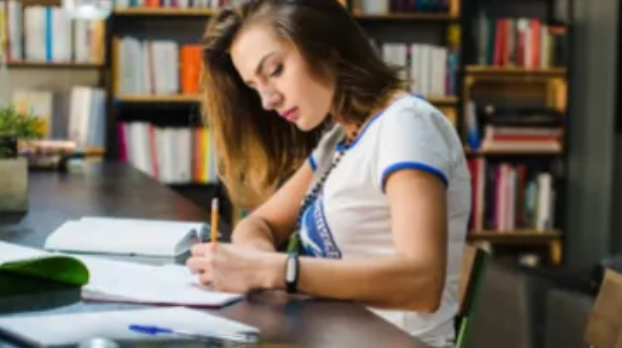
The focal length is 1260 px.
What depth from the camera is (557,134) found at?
604 cm

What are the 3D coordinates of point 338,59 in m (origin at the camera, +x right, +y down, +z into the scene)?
(0.05, -0.20, 2.24)

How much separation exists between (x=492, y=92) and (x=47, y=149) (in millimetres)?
2685

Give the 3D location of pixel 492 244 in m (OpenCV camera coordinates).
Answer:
(0.89, 0.35, 6.16)

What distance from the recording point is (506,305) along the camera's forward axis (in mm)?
3954

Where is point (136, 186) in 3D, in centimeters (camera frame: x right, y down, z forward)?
(-52, 4, 379)

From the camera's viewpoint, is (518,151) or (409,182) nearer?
(409,182)

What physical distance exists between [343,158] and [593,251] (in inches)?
171

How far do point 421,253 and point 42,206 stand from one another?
4.60 feet

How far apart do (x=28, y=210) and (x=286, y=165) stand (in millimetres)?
726

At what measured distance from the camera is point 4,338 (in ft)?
5.19

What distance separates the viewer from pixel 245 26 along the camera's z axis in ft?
7.64

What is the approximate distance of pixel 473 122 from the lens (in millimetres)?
5973

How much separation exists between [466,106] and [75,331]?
449 cm

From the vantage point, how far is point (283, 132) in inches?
105

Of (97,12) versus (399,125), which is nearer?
(399,125)

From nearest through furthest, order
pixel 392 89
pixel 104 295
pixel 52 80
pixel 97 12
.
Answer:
pixel 104 295, pixel 392 89, pixel 97 12, pixel 52 80

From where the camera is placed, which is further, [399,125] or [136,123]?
[136,123]

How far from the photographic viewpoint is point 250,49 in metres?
2.31

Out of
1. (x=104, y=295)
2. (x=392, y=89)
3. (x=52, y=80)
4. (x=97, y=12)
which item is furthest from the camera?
(x=52, y=80)

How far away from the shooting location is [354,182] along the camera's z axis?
2203 millimetres

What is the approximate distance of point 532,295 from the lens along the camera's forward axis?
381 centimetres

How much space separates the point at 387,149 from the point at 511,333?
1.98m
